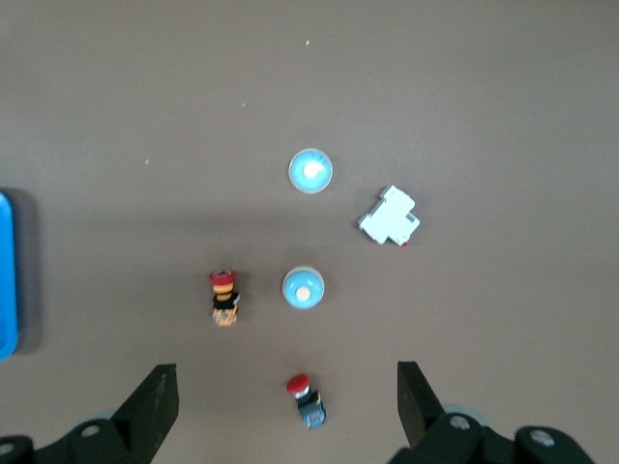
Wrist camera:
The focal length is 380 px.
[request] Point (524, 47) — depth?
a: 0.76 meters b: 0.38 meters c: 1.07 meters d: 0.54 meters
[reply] d
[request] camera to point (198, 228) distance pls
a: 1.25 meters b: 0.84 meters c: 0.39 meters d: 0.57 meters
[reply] d
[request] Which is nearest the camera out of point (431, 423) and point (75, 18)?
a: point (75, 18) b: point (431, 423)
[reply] b
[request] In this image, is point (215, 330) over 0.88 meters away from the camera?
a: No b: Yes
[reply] a
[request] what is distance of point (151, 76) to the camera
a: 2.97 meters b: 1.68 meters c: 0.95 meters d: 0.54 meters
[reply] d
